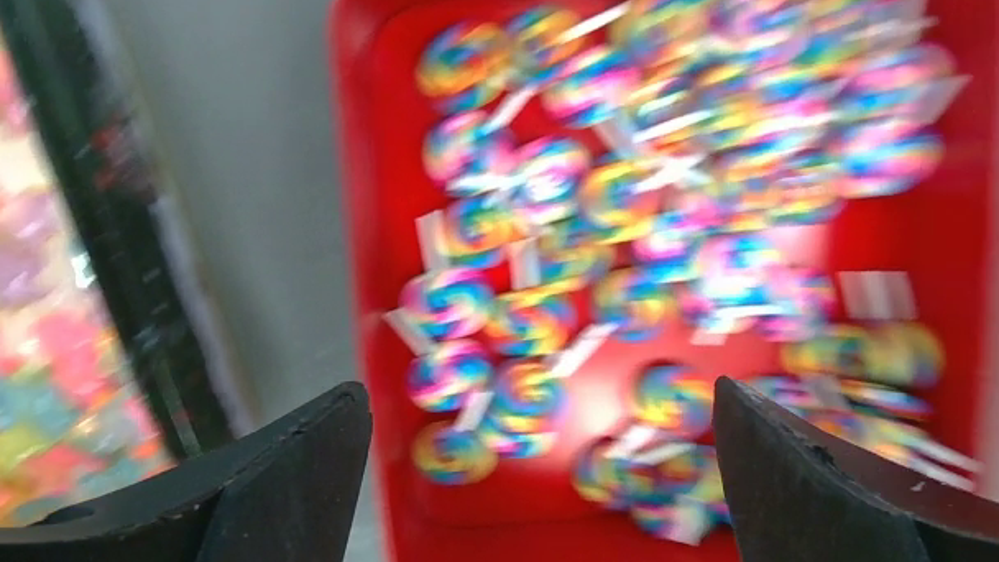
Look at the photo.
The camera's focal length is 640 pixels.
red tray position in the image: (359, 117)
